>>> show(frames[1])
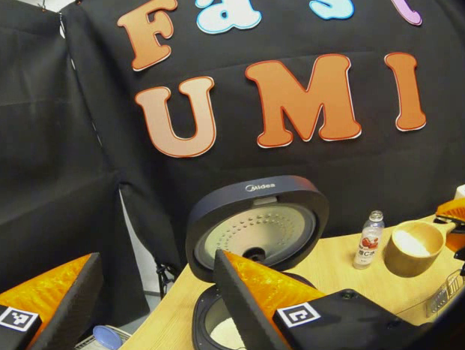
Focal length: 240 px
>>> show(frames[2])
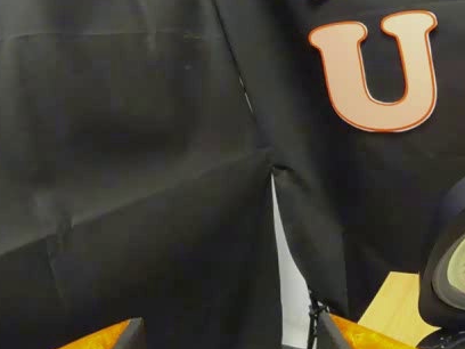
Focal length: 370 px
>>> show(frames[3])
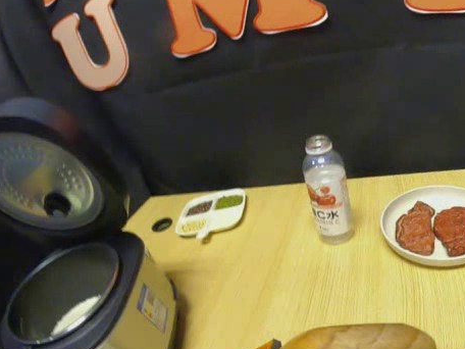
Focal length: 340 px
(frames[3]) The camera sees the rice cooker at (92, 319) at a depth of 11.4 inches.
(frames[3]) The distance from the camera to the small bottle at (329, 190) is 18.1 inches.
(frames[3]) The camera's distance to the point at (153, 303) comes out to 14.3 inches.
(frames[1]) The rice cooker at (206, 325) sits 14.1 inches from the camera.
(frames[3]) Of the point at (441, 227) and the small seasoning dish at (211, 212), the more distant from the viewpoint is the small seasoning dish at (211, 212).
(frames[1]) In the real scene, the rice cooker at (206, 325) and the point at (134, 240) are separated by 36.8 inches, point to point.
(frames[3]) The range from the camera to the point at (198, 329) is 16.7 inches.
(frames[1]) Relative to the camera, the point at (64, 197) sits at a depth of 27.3 inches.
